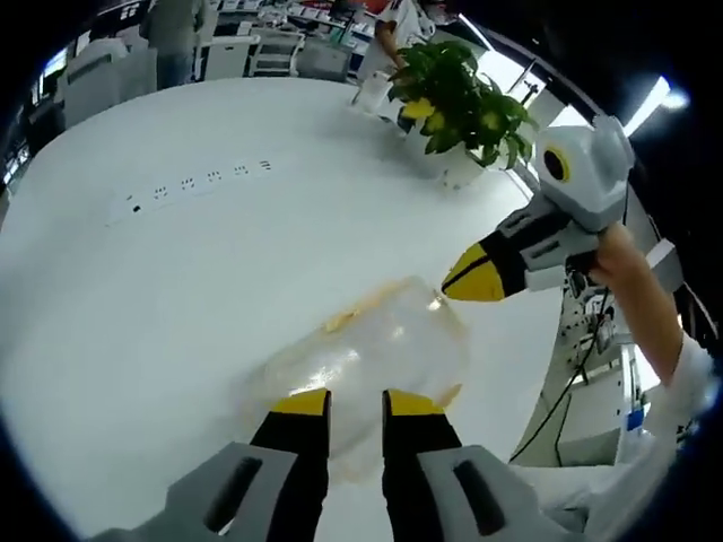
What's nearer the camera in this picture, the surface at column 374, row 168 or the surface at column 342, row 372?

the surface at column 342, row 372

What's the camera depth reading for the surface at column 329, row 259?

about 287 mm

Guess how far the surface at column 180, row 394 is from the lens.

about 151 mm

Distance between the surface at column 218, row 304 and the surface at column 342, row 372 please

about 141 mm

Give the depth of the surface at column 505, row 352 relative to the camera.

about 334 mm

Tell me the distance from the viewpoint to the surface at column 464, row 98.

about 319 mm

